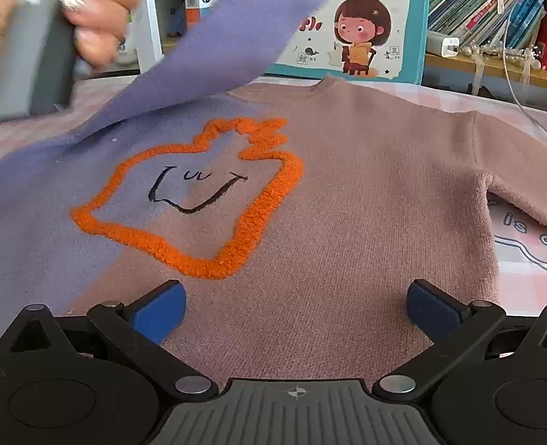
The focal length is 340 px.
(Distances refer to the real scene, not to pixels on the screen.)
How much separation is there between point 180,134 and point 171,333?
0.20m

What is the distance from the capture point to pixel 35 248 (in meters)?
0.18

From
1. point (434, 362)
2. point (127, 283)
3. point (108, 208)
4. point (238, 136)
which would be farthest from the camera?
point (238, 136)

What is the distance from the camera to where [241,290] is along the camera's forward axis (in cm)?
15.8

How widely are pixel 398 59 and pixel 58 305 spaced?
1.366 feet

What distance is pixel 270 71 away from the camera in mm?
433

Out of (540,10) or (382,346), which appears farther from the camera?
(540,10)

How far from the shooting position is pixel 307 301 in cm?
15.1

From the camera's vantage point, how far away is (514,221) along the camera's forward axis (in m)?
0.19

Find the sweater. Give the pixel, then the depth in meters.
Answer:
[353,189], 0.216 meters

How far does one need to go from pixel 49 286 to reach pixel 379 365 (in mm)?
167

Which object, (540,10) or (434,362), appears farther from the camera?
(540,10)

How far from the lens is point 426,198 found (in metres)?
0.20

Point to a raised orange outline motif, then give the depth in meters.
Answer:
[195,189], 0.226 meters

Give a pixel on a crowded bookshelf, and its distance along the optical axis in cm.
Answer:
(539,72), 34.8 cm

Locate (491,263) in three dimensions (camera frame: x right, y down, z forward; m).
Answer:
(0.110, 0.022, 0.150)

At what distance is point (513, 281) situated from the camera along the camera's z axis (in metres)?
0.15

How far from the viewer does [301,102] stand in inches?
13.02

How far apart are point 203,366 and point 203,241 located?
3.03 inches

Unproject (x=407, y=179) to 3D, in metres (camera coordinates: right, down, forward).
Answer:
(0.088, -0.028, 0.217)

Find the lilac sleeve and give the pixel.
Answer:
(232, 30)
